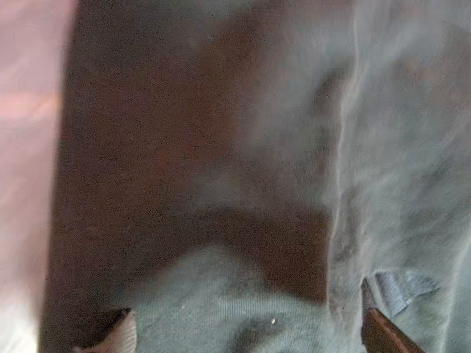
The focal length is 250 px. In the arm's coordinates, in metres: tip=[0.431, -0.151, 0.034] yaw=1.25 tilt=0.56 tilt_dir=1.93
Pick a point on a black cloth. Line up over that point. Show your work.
Black cloth: pixel (315, 119)
Going straight down, the gripper lands at: (229, 300)
Error right in the image ≈ 0.039 m
Error up in the image ≈ 0.074 m
Image right, in the arm's axes = (cos(yaw), sin(yaw)) = (cos(1.25), sin(1.25)) = (0.315, 0.949)
Image up, in the arm's axes = (-sin(yaw), cos(yaw)) = (-0.949, 0.315)
Move = error right * image right + error up * image up = 0.039 * (0.315, 0.949) + 0.074 * (-0.949, 0.315) = (-0.058, 0.060) m
Target = tip + move = (0.431, -0.151) + (-0.058, 0.060) = (0.373, -0.091) m
Length of the move = sqrt((-0.058)^2 + 0.060^2) = 0.083 m
Lined up to begin with (within 0.02 m)? 0.083 >= 0.02, so no
